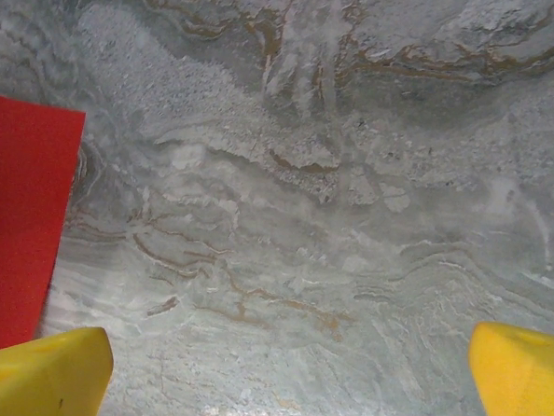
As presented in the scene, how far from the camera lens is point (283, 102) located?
0.673 feet

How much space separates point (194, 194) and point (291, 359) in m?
0.11

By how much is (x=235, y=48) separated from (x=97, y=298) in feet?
0.60

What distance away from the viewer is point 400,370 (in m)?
0.17

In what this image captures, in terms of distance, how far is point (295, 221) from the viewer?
0.645 feet

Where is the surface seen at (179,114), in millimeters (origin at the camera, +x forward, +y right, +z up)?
(230, -61, 59)

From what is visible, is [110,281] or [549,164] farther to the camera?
[110,281]

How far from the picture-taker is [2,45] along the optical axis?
300mm

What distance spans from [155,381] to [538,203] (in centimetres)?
22.5

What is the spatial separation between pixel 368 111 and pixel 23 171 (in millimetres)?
252

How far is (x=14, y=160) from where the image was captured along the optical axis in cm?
27.7

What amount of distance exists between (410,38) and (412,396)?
176 mm

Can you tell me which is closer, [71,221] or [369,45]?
[369,45]

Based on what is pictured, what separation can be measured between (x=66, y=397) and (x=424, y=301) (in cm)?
14.6

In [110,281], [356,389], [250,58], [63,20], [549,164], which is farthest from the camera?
[63,20]

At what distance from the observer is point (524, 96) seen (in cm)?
16.2

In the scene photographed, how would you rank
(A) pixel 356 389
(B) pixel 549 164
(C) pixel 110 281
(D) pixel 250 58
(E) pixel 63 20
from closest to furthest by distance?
(B) pixel 549 164, (A) pixel 356 389, (D) pixel 250 58, (C) pixel 110 281, (E) pixel 63 20

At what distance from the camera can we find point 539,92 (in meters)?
0.16

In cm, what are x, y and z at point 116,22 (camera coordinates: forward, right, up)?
(25.7, -11.4, 13.1)

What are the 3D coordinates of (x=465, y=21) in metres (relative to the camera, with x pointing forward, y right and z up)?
(0.173, 0.092, 0.091)

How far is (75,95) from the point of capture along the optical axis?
265mm

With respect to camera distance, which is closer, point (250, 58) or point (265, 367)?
point (265, 367)

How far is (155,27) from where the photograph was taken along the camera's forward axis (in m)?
0.24
